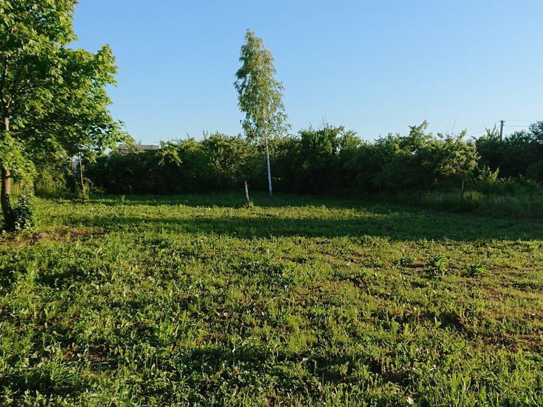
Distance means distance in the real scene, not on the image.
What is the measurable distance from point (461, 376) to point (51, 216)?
37.3 feet

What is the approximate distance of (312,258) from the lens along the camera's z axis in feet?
23.2

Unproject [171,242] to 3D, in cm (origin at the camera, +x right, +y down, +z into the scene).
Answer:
(-211, 83, 823)

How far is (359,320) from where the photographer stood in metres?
4.20

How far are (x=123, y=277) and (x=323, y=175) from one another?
57.6ft

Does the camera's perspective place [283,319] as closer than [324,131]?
Yes

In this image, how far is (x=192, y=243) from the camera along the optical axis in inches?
324

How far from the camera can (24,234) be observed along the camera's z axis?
8.59 m

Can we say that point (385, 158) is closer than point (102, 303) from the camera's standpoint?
No

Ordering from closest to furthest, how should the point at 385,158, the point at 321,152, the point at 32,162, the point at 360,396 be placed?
the point at 360,396, the point at 32,162, the point at 385,158, the point at 321,152

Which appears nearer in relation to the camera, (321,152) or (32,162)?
(32,162)

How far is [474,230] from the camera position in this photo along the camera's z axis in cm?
973

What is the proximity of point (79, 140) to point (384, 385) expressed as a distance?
8.09 m

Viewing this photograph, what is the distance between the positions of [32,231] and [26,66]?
11.5 feet

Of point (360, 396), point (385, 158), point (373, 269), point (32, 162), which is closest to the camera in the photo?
point (360, 396)

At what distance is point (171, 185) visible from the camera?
75.9 ft

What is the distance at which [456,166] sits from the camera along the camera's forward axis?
15737 millimetres

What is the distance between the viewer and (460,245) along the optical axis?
7964 millimetres

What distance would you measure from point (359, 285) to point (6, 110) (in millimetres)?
8015

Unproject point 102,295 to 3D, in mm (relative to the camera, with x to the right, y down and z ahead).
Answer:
(-2193, 1213, 5113)

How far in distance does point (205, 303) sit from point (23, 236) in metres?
5.70

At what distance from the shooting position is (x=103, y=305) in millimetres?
4768

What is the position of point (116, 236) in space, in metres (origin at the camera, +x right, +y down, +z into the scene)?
(-3.47, 0.75, 8.77)
